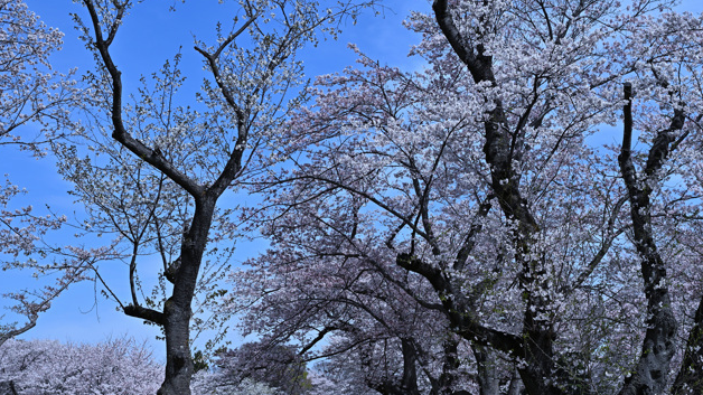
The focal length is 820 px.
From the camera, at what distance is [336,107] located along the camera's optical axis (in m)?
19.7

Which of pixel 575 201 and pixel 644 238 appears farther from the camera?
pixel 575 201

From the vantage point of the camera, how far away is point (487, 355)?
57.5ft

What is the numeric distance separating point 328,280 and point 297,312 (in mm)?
1474

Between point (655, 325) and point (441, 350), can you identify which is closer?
point (655, 325)

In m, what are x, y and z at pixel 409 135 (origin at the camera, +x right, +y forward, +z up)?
(1.07, 15.20, 1.14)

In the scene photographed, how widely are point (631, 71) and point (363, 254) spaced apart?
6.61 metres

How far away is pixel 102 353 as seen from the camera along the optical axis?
2152 inches

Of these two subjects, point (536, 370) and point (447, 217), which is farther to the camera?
point (447, 217)

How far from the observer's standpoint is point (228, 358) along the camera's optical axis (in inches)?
1141

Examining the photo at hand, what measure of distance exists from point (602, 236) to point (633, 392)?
371 centimetres

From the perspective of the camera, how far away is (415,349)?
2530cm

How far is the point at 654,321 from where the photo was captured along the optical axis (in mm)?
12973

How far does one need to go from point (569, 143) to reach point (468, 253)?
4091 millimetres

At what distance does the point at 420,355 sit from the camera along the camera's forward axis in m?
24.5

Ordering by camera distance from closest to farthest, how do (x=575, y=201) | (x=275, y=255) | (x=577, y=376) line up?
(x=577, y=376), (x=575, y=201), (x=275, y=255)

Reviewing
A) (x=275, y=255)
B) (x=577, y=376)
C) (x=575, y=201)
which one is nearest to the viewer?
(x=577, y=376)

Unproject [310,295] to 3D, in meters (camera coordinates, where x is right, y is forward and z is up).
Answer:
(-1.15, 22.86, -2.77)

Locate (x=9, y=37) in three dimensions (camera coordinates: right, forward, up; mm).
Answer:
(-7573, 18235, 3539)

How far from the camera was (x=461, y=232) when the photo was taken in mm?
19276

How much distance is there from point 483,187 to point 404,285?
3.14 meters

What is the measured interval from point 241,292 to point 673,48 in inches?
569

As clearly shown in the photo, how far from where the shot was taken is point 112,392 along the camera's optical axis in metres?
52.7
